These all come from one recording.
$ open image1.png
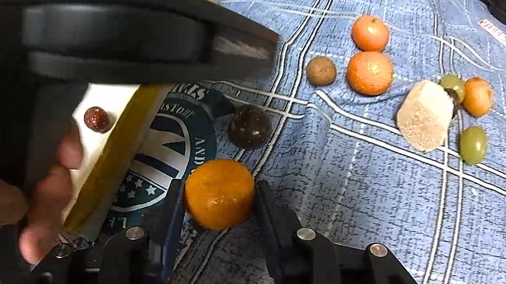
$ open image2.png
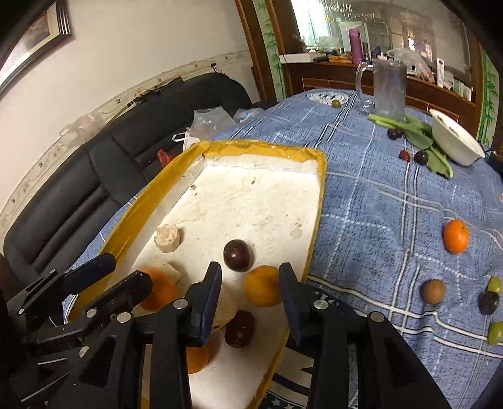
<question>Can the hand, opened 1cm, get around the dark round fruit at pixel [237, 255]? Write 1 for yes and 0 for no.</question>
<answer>0</answer>
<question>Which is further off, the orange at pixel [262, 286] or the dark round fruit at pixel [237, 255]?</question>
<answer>the dark round fruit</answer>
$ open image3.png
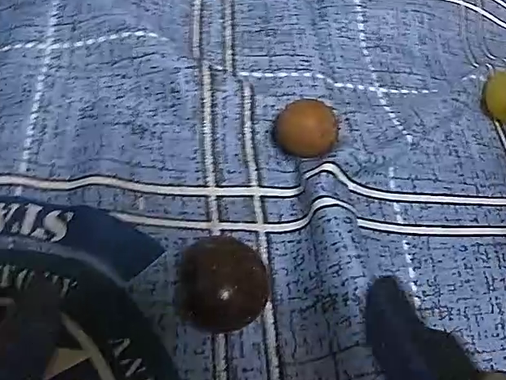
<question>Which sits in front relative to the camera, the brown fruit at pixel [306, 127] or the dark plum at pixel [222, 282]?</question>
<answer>the dark plum</answer>
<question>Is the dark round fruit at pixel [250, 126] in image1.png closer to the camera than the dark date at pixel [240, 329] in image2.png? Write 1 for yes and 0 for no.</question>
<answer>0</answer>
